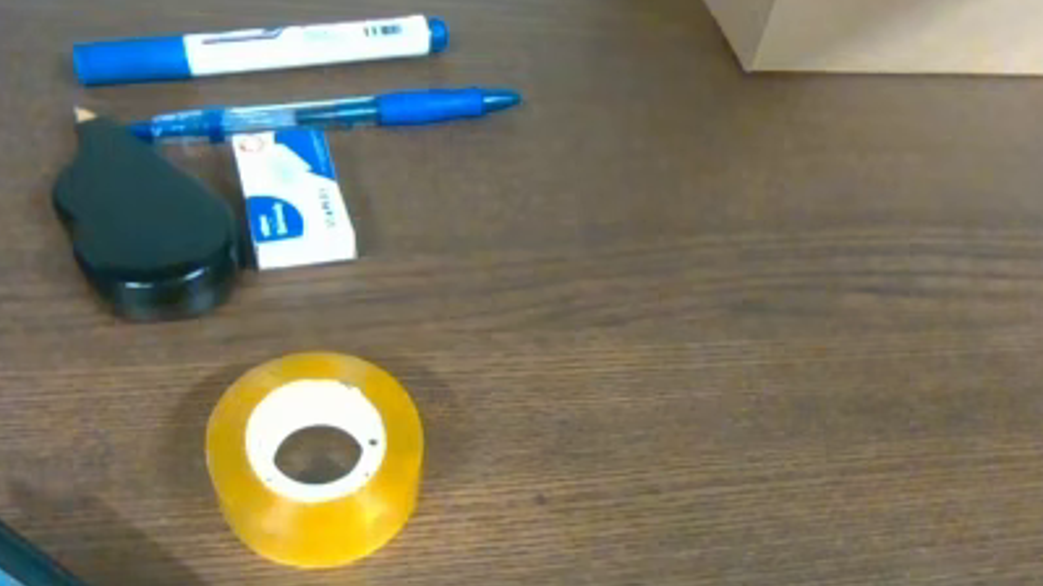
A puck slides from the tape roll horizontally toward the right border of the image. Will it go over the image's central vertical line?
Yes.
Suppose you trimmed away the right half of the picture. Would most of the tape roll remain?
Yes.
